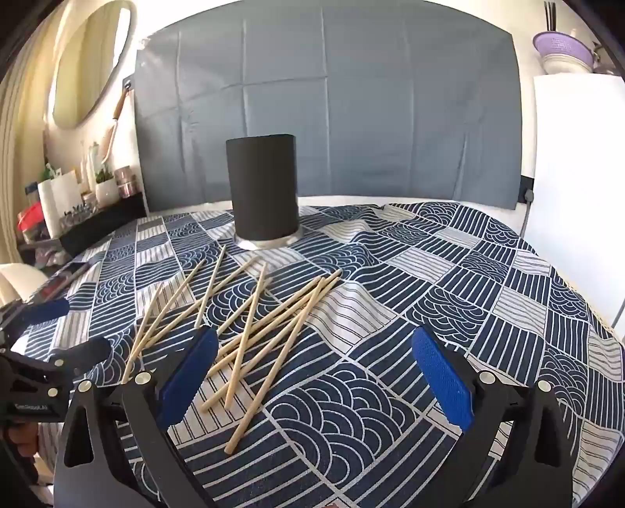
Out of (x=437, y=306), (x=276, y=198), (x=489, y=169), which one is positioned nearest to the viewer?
(x=437, y=306)

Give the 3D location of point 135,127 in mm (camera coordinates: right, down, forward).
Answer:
(-546, -409, 510)

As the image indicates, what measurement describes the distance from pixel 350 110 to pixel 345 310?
0.48 meters

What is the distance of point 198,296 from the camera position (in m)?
0.24

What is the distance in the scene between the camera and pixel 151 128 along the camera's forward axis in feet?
1.69

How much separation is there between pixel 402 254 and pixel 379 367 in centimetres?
19.8

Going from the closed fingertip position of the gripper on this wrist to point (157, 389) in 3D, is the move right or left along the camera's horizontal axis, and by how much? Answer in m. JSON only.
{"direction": "left", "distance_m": 0.050}

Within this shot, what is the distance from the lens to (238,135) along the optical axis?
525 mm

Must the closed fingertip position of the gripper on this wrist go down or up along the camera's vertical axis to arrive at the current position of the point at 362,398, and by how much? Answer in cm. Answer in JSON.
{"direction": "down", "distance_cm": 5.6}

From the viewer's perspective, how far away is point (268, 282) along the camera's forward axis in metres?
0.27

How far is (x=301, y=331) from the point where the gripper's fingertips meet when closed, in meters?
0.07

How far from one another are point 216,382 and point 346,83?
60.4 cm

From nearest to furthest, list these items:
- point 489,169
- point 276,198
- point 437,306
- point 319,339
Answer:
point 319,339 < point 437,306 < point 276,198 < point 489,169

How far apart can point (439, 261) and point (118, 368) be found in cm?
39.0

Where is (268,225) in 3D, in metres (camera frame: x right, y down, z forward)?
(-0.063, -0.050, 0.343)

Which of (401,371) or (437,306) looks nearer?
(401,371)

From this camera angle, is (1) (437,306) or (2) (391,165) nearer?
(1) (437,306)

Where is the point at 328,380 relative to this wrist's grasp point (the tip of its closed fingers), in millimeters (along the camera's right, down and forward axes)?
(10, 49, 25)

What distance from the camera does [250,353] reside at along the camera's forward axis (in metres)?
0.18

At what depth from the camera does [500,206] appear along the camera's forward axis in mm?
544

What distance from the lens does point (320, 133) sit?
514 mm

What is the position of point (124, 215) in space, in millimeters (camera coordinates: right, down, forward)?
(-551, -129, 542)

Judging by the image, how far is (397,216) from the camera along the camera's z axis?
0.47 m

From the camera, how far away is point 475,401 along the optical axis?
0.06 metres

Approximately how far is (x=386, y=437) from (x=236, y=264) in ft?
0.87

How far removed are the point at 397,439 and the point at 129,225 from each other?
2.371 ft
